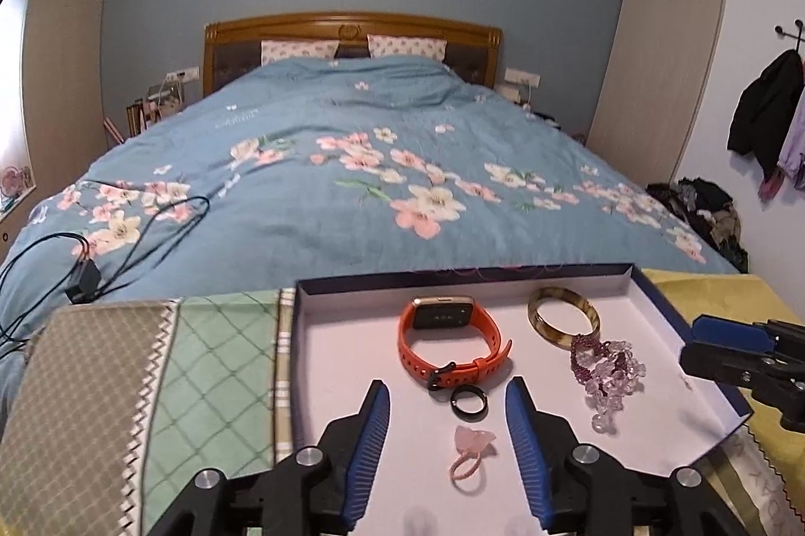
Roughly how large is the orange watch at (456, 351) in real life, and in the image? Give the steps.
Physical size ≈ 6.7 cm
Opposite edges: (413, 301), (480, 380)
Apparent size = √((480 - 413)² + (380 - 301)²) = 104 px
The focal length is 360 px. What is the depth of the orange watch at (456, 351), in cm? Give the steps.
Distance = focal length × physical size / apparent size = 360 × 6.7 / 104 = 23.2 cm
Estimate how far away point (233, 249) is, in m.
0.37
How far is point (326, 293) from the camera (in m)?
0.23
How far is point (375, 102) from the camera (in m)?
1.11
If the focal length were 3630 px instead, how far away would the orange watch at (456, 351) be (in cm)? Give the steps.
Distance = focal length × physical size / apparent size = 3630 × 6.7 / 104 = 233.9 cm
